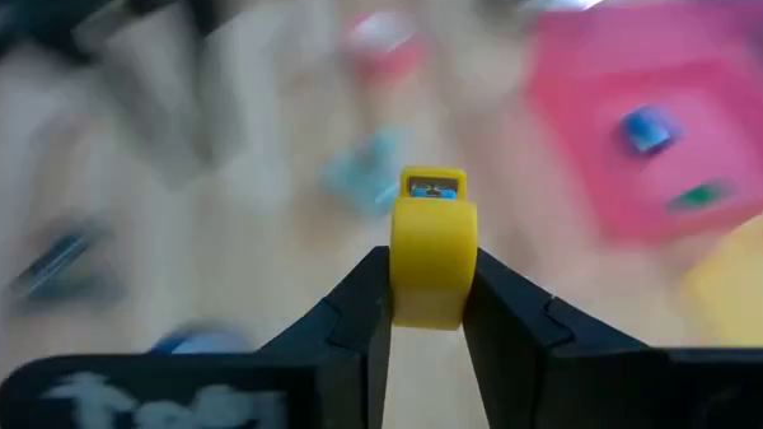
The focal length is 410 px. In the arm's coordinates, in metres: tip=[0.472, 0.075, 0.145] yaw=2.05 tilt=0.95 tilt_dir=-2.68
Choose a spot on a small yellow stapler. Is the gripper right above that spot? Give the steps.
Small yellow stapler: at (433, 246)
Where the gripper would land: (433, 269)
Error right in the picture ≈ -0.003 m
Error up in the picture ≈ -0.005 m (measured in the arm's xy plane; from this camera angle, the point appears above the landing spot)
Picture right, in the arm's axes = (cos(yaw), sin(yaw)) = (cos(2.05), sin(2.05)) = (-0.461, 0.887)
Picture up, in the arm's axes = (-sin(yaw), cos(yaw)) = (-0.887, -0.461)
Move = error right * picture right + error up * picture up = -0.003 * (-0.461, 0.887) + (-0.005) * (-0.887, -0.461) = (0.006, 0.000) m
New position = tip + move = (0.472, 0.075) + (0.006, 0.000) = (0.478, 0.075) m
Length of the move = sqrt(0.006^2 + 0.000^2) = 0.006 m
Lined up (within 0.02 m)? 0.006 < 0.02, so yes
